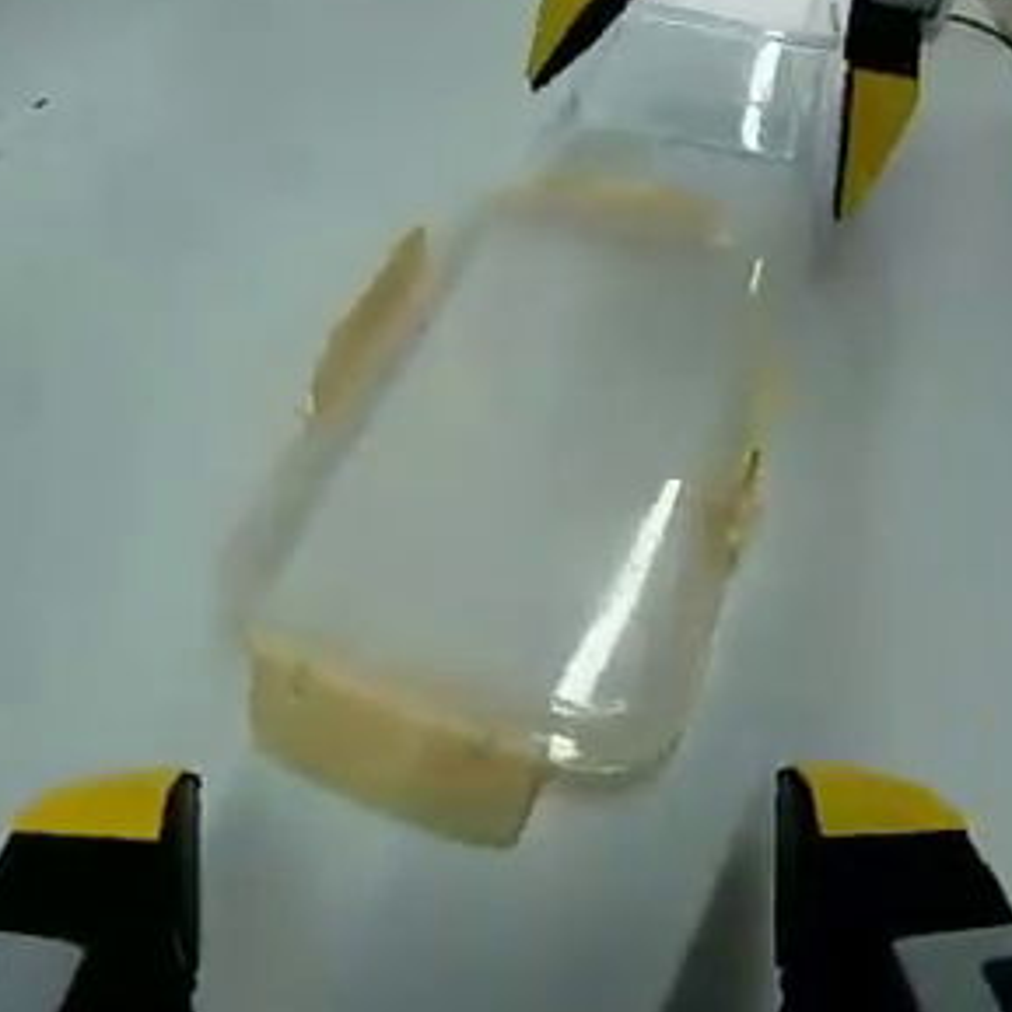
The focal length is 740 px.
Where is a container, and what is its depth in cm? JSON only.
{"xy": [481, 565], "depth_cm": 17.2}
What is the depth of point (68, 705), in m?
0.147
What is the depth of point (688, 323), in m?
0.220
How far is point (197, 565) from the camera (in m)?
0.172
